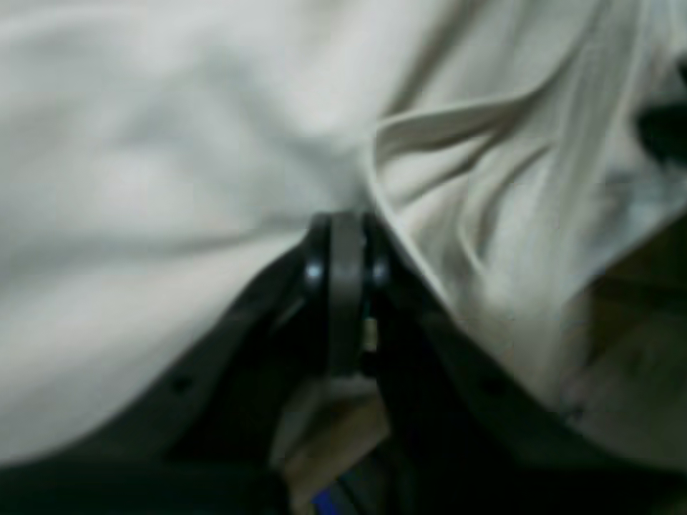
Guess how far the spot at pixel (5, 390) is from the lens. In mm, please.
~97 mm.
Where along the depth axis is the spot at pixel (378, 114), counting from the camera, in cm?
~12.8 cm.
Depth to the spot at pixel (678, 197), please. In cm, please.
~20.0 cm.
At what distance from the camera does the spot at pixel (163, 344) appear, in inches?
~4.3 in.
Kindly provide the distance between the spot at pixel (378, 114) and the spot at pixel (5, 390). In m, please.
~0.131 m.
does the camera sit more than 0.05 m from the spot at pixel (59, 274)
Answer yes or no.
Yes.
